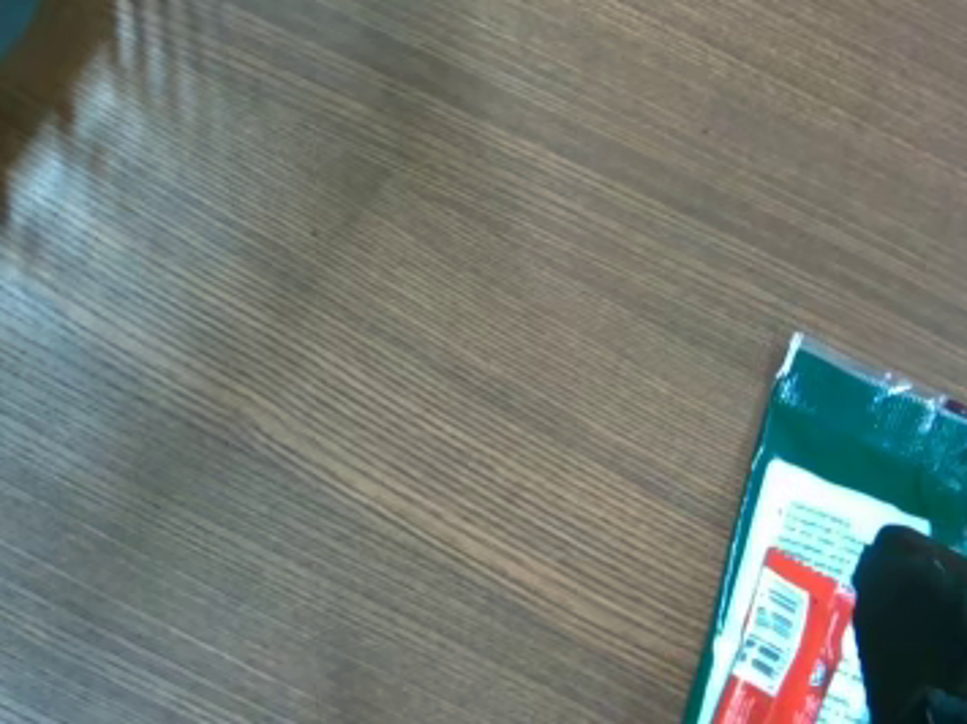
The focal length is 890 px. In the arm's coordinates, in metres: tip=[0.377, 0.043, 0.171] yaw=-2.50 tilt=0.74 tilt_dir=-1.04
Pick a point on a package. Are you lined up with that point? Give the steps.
Package: at (878, 455)
Going straight down, the gripper lands at: (336, 543)
Offset right in the image ≈ 0.179 m
Offset up in the image ≈ 0.030 m
Image right, in the arm's axes = (cos(yaw), sin(yaw)) = (cos(-2.50), sin(-2.50)) = (-0.801, -0.598)
Image up, in the arm's axes = (-sin(yaw), cos(yaw)) = (0.598, -0.801)
Move = offset right × image right + offset up × image up = 0.179 × (-0.801, -0.598) + 0.030 × (0.598, -0.801) = (-0.125, -0.131) m
Target = tip + move = (0.377, 0.043) + (-0.125, -0.131) = (0.252, -0.088) m
Length of the move = √((-0.125)² + (-0.131)²) = 0.181 m
Lined up (within 0.02 m)? 0.181 ≥ 0.02, so no
